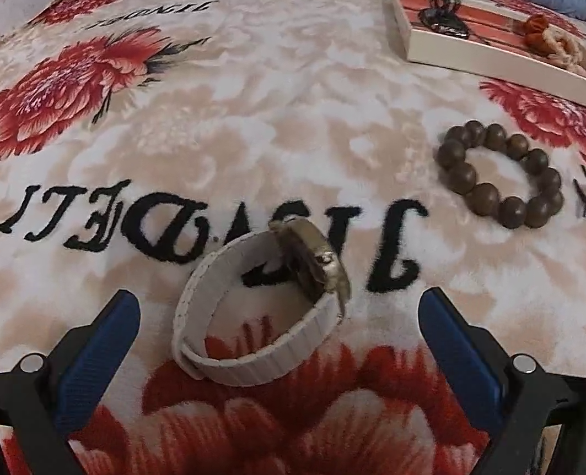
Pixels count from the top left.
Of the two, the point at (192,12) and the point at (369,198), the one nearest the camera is the point at (369,198).
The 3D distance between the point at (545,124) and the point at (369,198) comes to 212 mm.
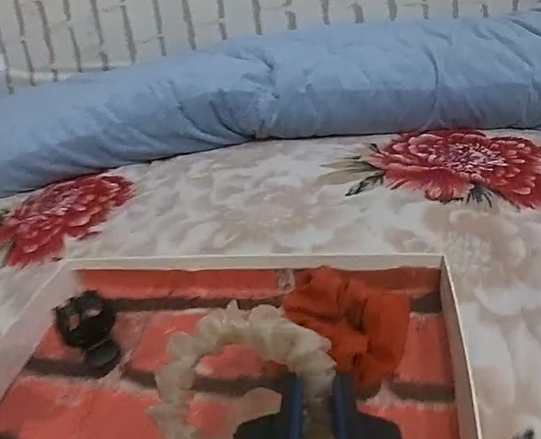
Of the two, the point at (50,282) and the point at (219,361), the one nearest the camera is the point at (219,361).
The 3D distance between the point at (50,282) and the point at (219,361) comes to 182 mm.
